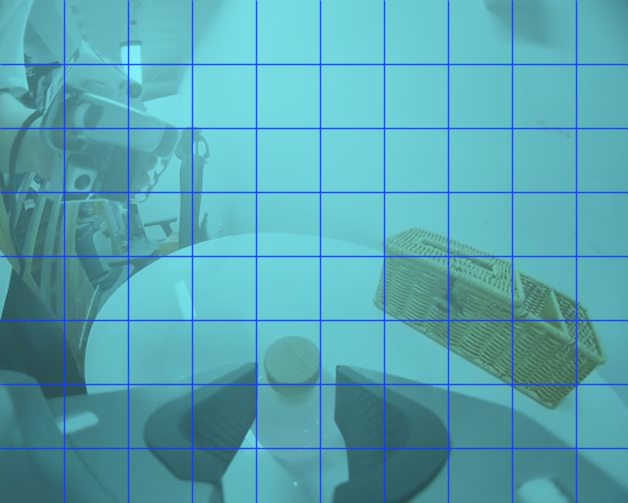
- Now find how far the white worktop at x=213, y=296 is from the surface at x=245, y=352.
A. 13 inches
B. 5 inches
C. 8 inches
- B
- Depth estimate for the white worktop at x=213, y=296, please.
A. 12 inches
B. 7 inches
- A
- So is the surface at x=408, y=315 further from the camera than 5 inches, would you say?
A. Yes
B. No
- A
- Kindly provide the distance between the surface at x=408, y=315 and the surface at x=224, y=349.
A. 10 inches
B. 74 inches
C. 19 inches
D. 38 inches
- A
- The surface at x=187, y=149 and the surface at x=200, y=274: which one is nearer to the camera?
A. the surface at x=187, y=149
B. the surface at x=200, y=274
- B
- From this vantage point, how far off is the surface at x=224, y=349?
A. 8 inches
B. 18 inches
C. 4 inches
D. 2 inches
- A
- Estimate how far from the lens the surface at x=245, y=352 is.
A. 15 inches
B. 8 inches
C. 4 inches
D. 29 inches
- B
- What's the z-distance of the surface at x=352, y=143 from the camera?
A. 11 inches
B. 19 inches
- B
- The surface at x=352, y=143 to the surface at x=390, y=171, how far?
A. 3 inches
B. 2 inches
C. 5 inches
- C
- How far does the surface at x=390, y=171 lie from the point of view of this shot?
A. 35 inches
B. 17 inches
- B
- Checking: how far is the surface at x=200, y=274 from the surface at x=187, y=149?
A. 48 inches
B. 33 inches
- B
